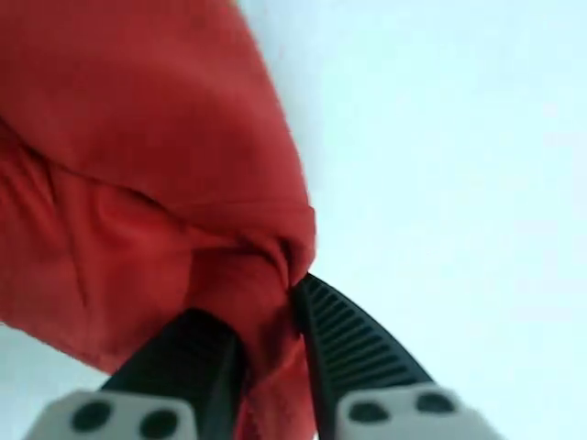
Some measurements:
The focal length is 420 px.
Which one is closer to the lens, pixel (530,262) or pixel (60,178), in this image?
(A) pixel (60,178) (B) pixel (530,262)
A
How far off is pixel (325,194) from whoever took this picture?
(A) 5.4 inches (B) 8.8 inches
A
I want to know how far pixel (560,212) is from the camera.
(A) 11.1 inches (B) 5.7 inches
B
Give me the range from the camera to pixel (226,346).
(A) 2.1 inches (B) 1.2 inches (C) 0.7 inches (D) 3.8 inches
D
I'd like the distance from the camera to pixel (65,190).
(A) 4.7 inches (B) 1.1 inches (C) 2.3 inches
A
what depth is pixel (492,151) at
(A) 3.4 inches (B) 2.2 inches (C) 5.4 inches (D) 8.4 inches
C
